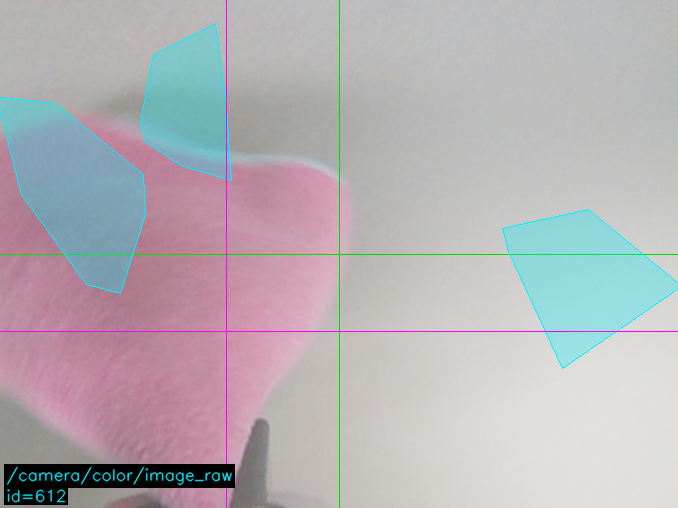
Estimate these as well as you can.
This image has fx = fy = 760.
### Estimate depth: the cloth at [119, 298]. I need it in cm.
around 15.2cm

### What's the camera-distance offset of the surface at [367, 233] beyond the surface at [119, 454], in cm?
around 14.9cm

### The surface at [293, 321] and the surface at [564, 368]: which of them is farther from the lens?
the surface at [564, 368]

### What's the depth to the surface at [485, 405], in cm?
around 30.7cm

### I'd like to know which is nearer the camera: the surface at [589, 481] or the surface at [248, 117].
the surface at [248, 117]

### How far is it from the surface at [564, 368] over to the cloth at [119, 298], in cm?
around 20.5cm

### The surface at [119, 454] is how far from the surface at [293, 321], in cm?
around 4.8cm

